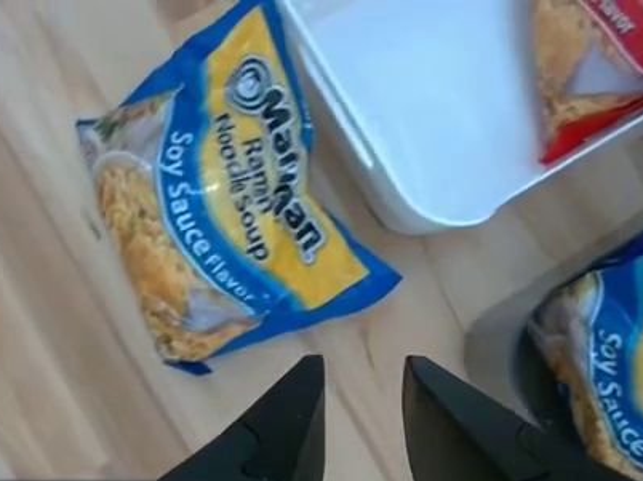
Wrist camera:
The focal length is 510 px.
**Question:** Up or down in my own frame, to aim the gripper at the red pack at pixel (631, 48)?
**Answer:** up

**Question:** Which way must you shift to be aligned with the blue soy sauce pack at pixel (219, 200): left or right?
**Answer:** left

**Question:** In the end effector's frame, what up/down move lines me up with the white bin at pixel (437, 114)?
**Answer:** up: 4.8 centimetres

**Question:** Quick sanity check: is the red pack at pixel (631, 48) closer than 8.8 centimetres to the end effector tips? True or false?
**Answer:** false

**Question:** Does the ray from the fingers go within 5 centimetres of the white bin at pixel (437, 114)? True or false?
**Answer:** false

